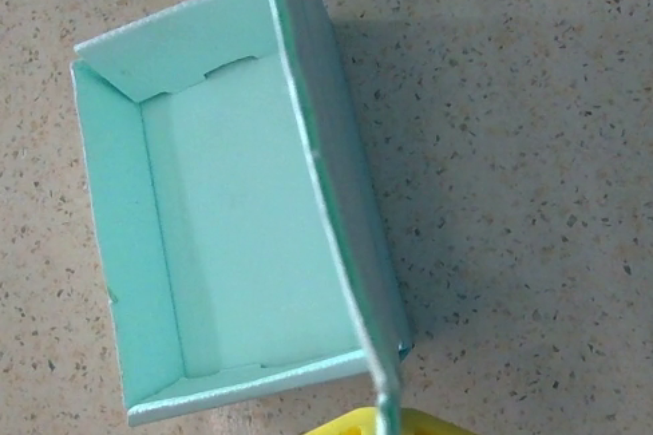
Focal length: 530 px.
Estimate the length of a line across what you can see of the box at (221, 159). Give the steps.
Actual size: about 15.3 cm
Edge pixels: (188, 2), (271, 391)
Apparent size = sqrt((271 - 188)^2 + (391 - 2)^2) = 398 px
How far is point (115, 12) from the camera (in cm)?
26.0
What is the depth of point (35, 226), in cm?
25.5
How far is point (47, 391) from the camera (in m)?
0.244
